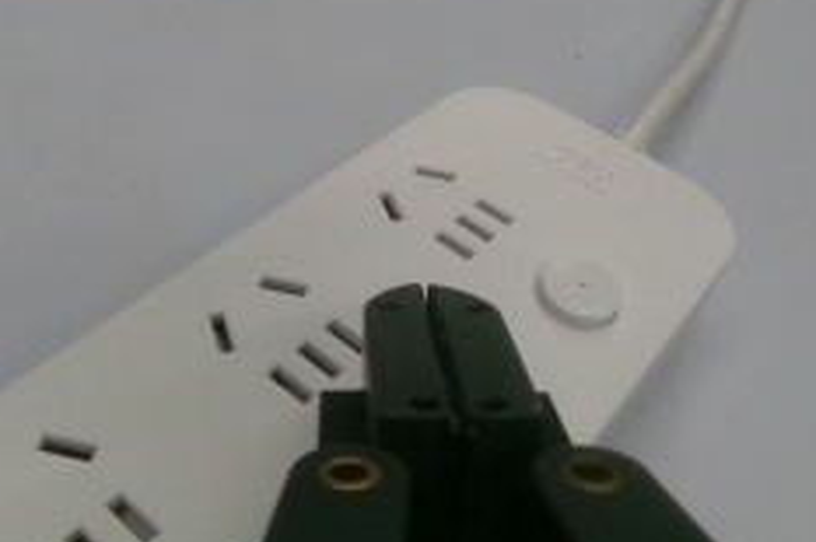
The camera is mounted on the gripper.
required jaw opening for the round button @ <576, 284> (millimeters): 14
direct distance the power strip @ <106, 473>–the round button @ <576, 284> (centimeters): 8
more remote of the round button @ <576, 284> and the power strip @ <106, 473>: round button
